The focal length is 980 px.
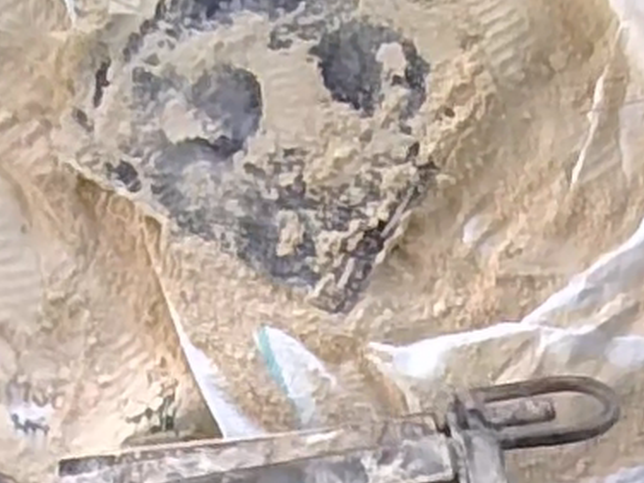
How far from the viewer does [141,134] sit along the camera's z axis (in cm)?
67.9

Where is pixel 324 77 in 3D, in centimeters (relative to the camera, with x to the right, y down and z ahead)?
(0.2, -11.0, 67.5)

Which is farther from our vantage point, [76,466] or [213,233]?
[213,233]

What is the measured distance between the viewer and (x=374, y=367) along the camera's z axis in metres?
0.645

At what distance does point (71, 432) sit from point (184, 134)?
218 mm

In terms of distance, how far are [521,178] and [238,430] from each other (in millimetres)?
252

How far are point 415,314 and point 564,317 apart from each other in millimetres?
98

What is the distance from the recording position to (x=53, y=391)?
0.677 metres

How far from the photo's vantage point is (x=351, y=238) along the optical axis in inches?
25.89

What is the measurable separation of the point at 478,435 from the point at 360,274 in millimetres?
225

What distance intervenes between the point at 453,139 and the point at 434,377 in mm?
159

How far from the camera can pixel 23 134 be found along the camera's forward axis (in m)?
0.696

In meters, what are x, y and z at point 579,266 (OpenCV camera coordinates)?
(0.172, 0.017, 0.657)

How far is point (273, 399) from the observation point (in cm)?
63.6

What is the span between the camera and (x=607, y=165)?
666 mm

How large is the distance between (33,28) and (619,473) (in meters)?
0.502

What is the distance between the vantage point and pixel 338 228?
0.659 m

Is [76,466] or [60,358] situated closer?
[76,466]

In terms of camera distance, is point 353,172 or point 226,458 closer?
point 226,458

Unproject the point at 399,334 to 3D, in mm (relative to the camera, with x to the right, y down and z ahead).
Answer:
(52, 62, 650)

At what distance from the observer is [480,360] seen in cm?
64.2
